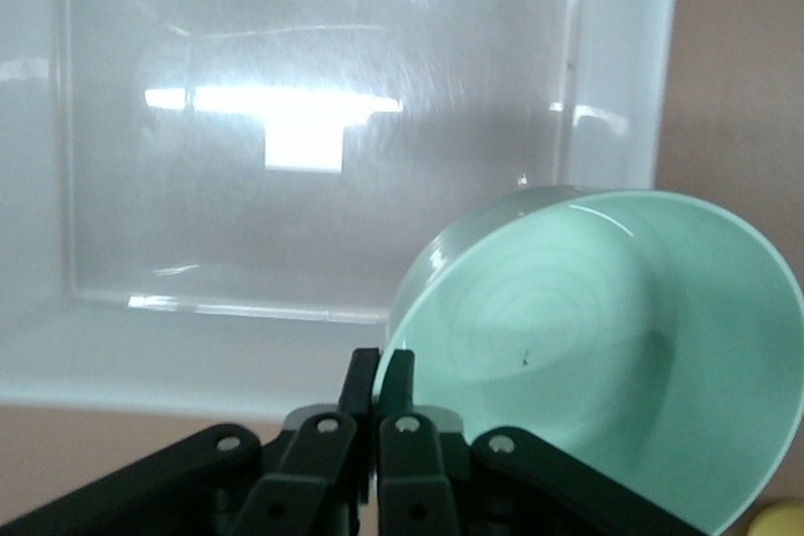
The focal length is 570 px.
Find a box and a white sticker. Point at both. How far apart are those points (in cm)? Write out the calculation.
Box: pixel (31, 8), depth: about 30.3 cm
White sticker: pixel (304, 143), depth: about 33.1 cm
Difference across the image: about 15.8 cm
Depth difference = 33.1 - 30.3 = 2.8 cm
Total distance = sqrt(difference across the image^2 + depth difference^2) = sqrt(15.8^2 + 2.8^2) = 16.0 cm
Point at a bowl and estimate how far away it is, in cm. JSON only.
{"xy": [618, 347], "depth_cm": 19.8}
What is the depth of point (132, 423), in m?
0.354
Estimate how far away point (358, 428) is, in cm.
11.9
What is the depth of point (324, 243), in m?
0.339
